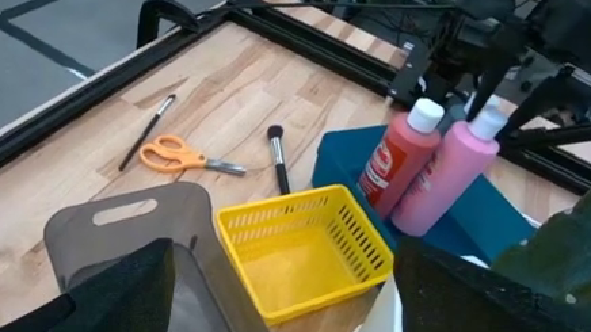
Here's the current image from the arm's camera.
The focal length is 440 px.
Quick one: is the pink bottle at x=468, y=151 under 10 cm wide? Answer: Yes.
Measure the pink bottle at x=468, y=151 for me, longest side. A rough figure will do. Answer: Around 17 cm.
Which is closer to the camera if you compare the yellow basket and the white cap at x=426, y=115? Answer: The white cap.
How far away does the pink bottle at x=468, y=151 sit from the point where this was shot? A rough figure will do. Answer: Around 42 cm.
